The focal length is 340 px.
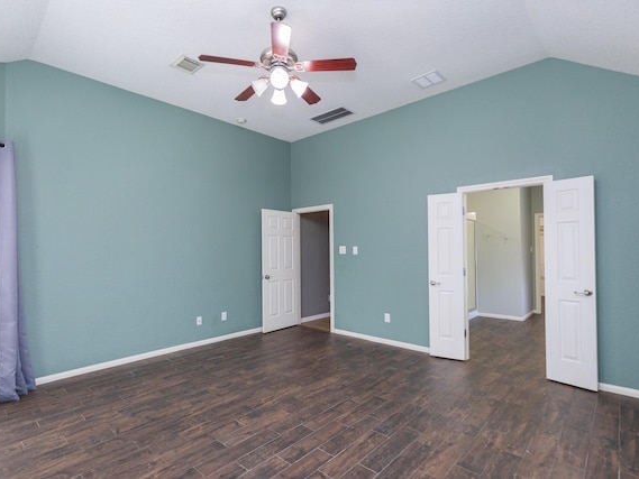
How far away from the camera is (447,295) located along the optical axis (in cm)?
418

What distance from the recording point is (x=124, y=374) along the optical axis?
3648 mm

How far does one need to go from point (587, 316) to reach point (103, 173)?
17.5ft

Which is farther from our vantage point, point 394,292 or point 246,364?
point 394,292

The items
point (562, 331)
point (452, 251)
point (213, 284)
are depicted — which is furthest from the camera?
point (213, 284)

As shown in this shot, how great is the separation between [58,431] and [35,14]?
10.9 ft

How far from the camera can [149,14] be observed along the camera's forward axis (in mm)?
2732

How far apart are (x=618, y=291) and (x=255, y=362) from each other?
379 cm

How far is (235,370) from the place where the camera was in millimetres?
3775

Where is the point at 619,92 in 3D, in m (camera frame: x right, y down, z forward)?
(2.81, -1.38, 3.22)

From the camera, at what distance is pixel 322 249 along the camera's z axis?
678 cm

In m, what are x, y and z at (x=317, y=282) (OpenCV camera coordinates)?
(-0.05, 0.85, 6.65)

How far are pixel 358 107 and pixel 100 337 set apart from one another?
14.3 feet

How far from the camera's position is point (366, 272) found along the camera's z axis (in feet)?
16.7

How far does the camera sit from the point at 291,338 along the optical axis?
5146 mm

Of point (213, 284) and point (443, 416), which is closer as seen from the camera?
point (443, 416)

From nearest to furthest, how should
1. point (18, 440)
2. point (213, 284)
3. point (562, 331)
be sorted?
point (18, 440), point (562, 331), point (213, 284)

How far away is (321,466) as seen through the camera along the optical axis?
6.95 feet

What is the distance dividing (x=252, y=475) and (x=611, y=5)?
12.8 ft

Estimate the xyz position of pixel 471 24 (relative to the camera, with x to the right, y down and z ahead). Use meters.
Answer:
(1.32, -1.87, 2.95)

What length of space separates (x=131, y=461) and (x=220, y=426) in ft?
2.07

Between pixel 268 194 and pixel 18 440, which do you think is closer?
pixel 18 440

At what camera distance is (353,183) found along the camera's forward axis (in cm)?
527
